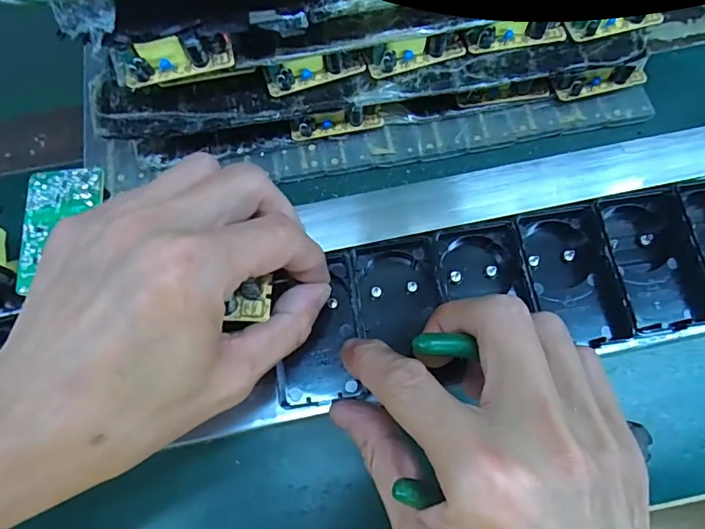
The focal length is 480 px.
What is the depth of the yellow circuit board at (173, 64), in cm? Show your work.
Edge pixels: (126, 71), (233, 49)
True size ≈ 6.2 cm
Apparent size = sqrt((233 - 126)^2 + (71 - 49)^2) = 109 px
Depth = focal length * true size / apparent size = 480 * 6.2 / 109 = 27.3 cm
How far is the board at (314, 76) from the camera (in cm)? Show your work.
Edge pixels: (266, 83), (363, 57)
True size ≈ 6.3 cm
Apparent size = sqrt((363 - 266)^2 + (83 - 57)^2) = 100 px
Depth = focal length * true size / apparent size = 480 * 6.3 / 100 = 30.2 cm
